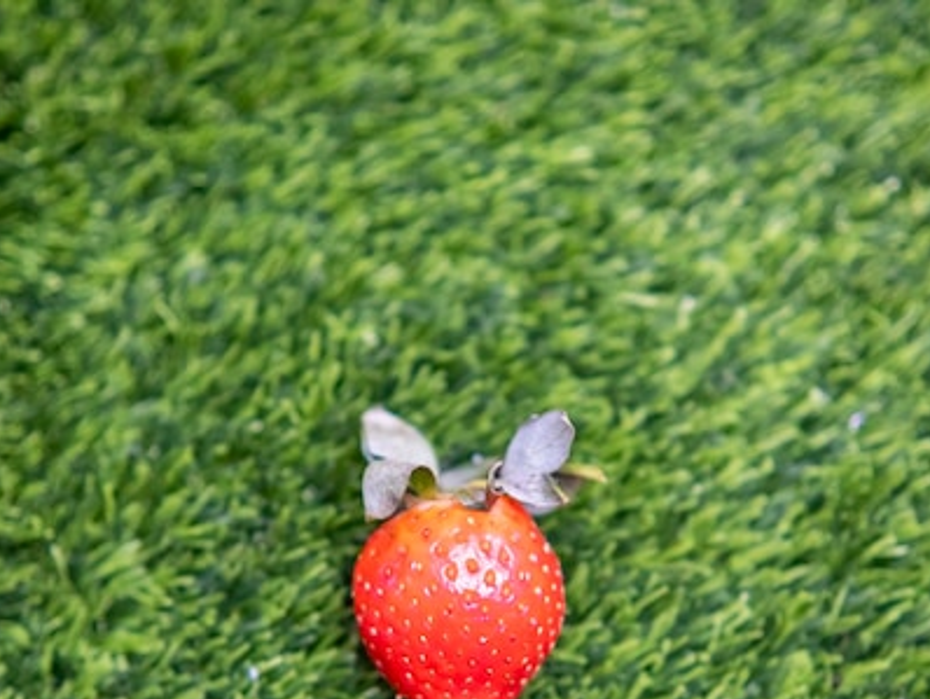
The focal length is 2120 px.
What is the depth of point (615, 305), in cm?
34.7
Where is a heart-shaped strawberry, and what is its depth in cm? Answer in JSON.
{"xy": [461, 569], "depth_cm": 29.6}
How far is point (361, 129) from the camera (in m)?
0.352
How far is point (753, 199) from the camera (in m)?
0.356
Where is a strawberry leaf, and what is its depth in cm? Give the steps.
Location: (536, 461)
Edge pixels: (522, 503), (557, 410)
Size in pixels = √((557 − 522)² + (503 − 410)²) = 99 px
True size ≈ 1.4 cm
Distance from the camera = focal length × true size ÷ size in pixels = 2120 × 1.4 ÷ 99 = 30.0 cm
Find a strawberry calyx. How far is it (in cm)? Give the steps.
Location: (480, 475)
Edge pixels: (363, 473), (597, 468)
Size in pixels = √((597 − 363)² + (473 − 468)²) = 234 px
True size ≈ 3.3 cm
Distance from the camera = focal length × true size ÷ size in pixels = 2120 × 3.3 ÷ 234 = 29.9 cm
